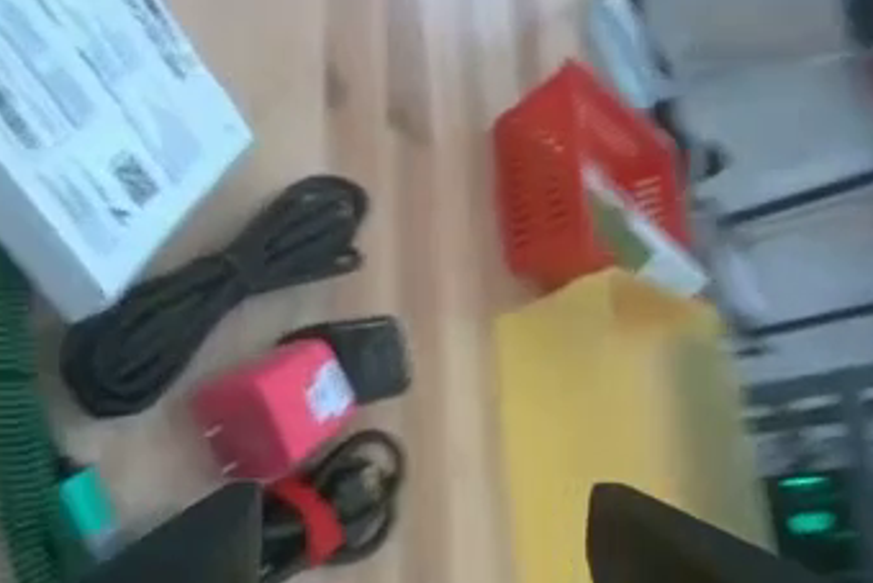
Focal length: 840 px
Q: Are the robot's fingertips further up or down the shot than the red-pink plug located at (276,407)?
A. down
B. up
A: A.
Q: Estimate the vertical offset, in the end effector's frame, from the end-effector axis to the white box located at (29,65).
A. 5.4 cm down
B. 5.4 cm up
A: B.
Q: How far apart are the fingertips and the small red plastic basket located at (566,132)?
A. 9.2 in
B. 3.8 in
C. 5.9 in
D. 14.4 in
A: D.
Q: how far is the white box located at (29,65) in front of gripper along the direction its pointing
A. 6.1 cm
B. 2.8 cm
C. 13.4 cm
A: C.
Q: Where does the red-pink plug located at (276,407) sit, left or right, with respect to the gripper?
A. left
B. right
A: A.
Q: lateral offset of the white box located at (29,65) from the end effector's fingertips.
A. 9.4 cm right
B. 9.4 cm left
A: B.
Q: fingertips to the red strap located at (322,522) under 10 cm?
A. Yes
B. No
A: B.
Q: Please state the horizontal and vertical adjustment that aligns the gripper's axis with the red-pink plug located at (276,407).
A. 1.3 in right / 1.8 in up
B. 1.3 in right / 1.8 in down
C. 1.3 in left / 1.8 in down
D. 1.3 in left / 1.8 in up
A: C.
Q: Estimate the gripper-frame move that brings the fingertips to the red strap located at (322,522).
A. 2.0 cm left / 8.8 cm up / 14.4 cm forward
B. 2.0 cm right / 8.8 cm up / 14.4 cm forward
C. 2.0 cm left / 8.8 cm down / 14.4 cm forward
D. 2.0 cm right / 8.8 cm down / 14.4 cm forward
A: C.
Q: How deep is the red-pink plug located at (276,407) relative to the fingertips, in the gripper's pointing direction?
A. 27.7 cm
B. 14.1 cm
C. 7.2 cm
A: B.
